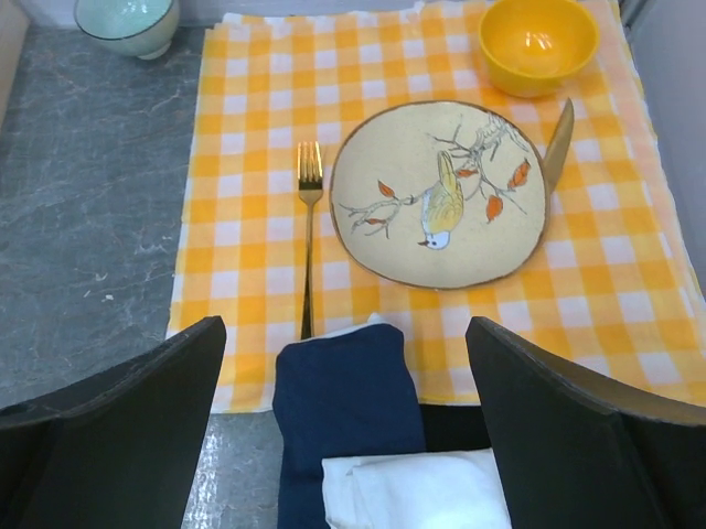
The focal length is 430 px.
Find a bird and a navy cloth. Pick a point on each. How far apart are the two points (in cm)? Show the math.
Bird: pixel (442, 201), depth ~ 39.8 cm
Navy cloth: pixel (344, 402), depth ~ 31.7 cm
Gap in the image plane ~ 18.4 cm
Depth gap = 39.8 - 31.7 = 8.1 cm
Straight-line distance = sqrt(gap in the image plane**2 + depth gap**2) = sqrt(18.4**2 + 8.1**2) = 20.1 cm
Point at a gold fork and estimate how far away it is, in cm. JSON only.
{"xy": [310, 173], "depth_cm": 42.7}
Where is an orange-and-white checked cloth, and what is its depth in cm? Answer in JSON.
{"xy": [607, 297], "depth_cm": 36.3}
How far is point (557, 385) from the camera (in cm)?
8.5
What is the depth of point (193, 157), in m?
0.45
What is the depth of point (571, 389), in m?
0.08
